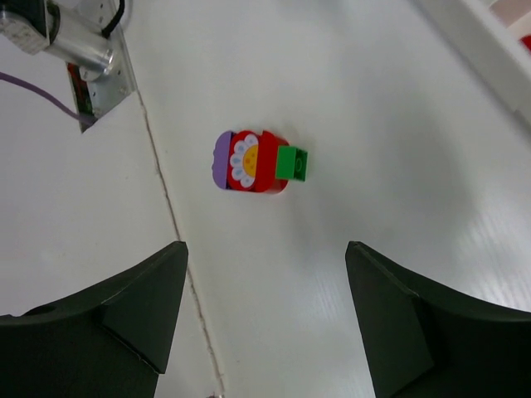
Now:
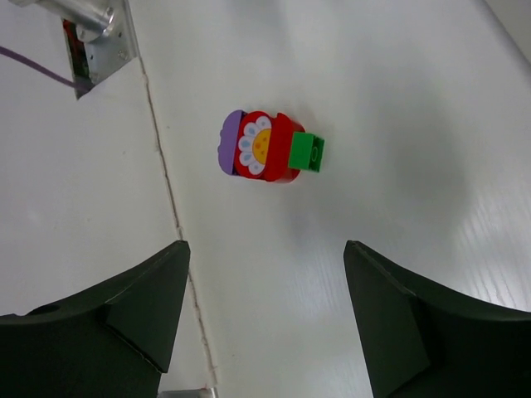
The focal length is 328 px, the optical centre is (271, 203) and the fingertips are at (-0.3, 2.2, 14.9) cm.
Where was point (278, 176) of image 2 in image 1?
[267, 187]
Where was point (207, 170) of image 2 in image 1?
[204, 187]
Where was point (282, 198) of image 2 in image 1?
[274, 208]
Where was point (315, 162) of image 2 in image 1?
[300, 172]
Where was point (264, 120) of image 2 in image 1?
[251, 138]
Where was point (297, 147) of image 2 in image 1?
[282, 159]
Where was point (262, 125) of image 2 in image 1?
[250, 142]
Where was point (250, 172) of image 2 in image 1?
[242, 186]
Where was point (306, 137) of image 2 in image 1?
[290, 150]
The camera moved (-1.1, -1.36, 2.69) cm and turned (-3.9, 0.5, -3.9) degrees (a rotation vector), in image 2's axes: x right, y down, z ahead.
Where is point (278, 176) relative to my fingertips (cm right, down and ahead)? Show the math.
In image 1: (267, 187)
Lens distortion: small
Corrected for the turn = (267, 187) rotated by (3.9, -0.5, 3.9) degrees = (266, 164)
Disparity in x = 266 - 278 = -12 px
Pixels from centre = 266 - 271 = -5 px
Depth = (focal length × move right - pixels from centre × move ahead) / disparity = (328 × (-1.1) - (-5) × 2.69) / (-12) = (-360.8 - (-13.45)) / (-12) = -347.35 / (-12) = 28.9 cm
Right of the camera = (x - centre x) × depth / focal length = (278 - 271) × 28.9 / 328 = 0.6 cm
Down from the camera = (y - centre y) × depth / focal length = (176 - 203) × 28.9 / 328 = -2.4 cm
From the fingertips = (right, down, depth) - fingertips = (0.6, -2.4, 28.9) - (-0.3, 2.2, 14.9) = (0.9, -4.6, 14.0) cm
Between the fingers? no
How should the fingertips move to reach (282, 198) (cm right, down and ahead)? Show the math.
In image 1: (274, 208)
Lens distortion: small
Corrected for the turn = (274, 208) rotated by (3.9, -0.5, 3.9) degrees = (272, 186)
Disparity in y = 186 - 198 = -12 px
Pixels from centre = 186 - 203 = -17 px
Depth = (focal length × move down - pixels from centre × move ahead) / disparity = (328 × (-1.36) - (-17) × 2.69) / (-12) = (-446.08 - (-45.73)) / (-12) = -400.35 / (-12) = 33.4 cm
Right of the camera = (x - centre x) × depth / focal length = (282 - 271) × 33.4 / 328 = 1.1 cm
Down from the camera = (y - centre y) × depth / focal length = (198 - 203) × 33.4 / 328 = -0.5 cm
From the fingertips = (right, down, depth) - fingertips = (1.1, -0.5, 33.4) - (-0.3, 2.2, 14.9) = (1.4, -2.7, 18.5) cm
Between the fingers? no
